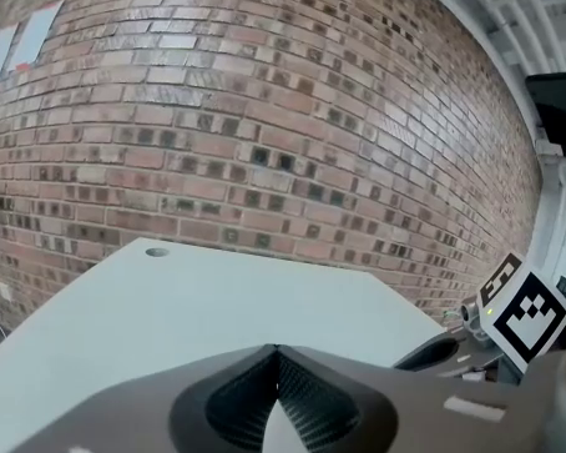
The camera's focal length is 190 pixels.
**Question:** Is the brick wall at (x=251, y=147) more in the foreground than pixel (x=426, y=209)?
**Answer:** yes

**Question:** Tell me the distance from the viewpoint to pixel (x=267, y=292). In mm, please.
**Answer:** 361 mm, roughly.

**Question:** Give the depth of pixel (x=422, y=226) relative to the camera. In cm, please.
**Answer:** It's 71.6 cm away.

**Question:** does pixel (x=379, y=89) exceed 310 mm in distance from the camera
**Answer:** yes

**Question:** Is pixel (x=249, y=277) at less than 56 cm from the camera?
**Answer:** yes

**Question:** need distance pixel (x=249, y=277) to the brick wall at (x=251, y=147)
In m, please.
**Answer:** Just about 0.348 m.

